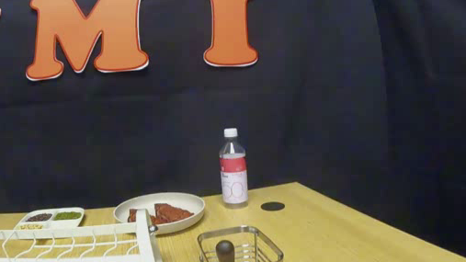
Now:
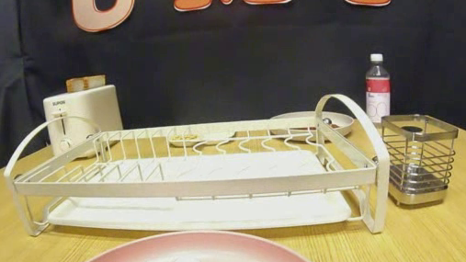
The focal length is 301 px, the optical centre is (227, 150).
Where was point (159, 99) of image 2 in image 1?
[13, 177]
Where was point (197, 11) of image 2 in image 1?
[48, 80]
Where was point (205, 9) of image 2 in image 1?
[56, 78]
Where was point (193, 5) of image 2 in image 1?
[44, 74]
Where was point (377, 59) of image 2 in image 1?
[231, 134]
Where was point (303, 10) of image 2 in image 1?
[160, 76]
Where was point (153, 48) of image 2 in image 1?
[5, 120]
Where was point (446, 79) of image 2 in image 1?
[318, 140]
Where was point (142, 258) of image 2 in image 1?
out of view
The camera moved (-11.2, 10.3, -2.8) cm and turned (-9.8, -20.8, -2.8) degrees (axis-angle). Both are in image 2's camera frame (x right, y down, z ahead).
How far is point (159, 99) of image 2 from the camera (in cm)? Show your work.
Same point in image 1: (13, 177)
Lens distortion: too large to triangulate
Estimated depth: about 87.4 cm
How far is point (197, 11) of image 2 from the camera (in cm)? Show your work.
Same point in image 1: (48, 80)
Lens distortion: too large to triangulate
Estimated depth: about 77.0 cm
